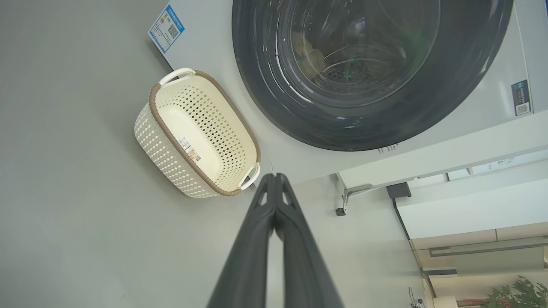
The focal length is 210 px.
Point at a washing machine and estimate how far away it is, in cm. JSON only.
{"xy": [360, 79], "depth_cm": 45.7}
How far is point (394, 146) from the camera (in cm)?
48.8
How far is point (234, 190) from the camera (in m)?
0.488
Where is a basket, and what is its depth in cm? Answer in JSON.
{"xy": [195, 137], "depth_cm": 61.1}
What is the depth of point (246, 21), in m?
0.436
